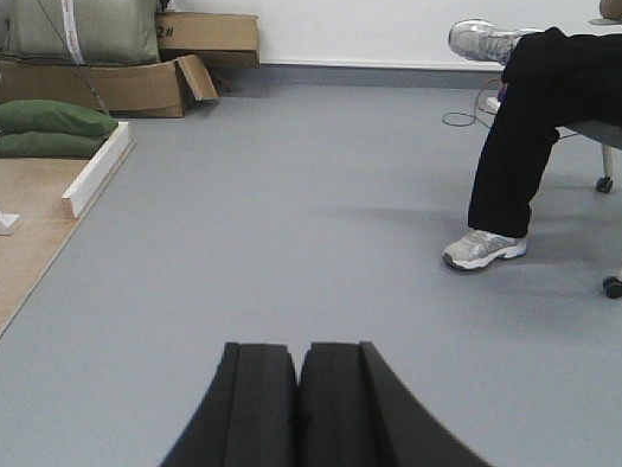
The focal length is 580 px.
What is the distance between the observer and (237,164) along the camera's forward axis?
229.2 centimetres

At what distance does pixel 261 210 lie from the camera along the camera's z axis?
1984mm

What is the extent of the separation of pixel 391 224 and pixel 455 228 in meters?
0.21

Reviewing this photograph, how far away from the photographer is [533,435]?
122.8cm

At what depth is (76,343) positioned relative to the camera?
140.7cm

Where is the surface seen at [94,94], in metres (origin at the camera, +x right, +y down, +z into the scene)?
(-0.960, -0.617, 2.593)

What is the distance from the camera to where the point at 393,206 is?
203.7 centimetres

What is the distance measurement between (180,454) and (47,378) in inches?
53.81

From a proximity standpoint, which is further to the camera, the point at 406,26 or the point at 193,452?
the point at 406,26

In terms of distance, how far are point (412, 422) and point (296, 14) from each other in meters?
3.08

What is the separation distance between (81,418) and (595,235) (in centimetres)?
159.9

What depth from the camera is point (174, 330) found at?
1.46 metres

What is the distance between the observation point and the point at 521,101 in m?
1.57

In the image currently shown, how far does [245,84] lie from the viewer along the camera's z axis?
122.19 inches

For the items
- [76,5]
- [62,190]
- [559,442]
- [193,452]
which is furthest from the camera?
[76,5]

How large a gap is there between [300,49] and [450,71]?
79.2cm

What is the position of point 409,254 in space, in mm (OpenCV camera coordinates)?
(296, 63, 1783)

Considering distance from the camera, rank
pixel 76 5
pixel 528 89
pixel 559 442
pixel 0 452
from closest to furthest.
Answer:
pixel 0 452
pixel 559 442
pixel 528 89
pixel 76 5

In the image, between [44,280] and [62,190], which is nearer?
[44,280]

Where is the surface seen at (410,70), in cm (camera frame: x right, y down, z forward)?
(51.9, -85.2, 308.8)

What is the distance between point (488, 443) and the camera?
1206mm

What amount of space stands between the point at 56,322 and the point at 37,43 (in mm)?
1497
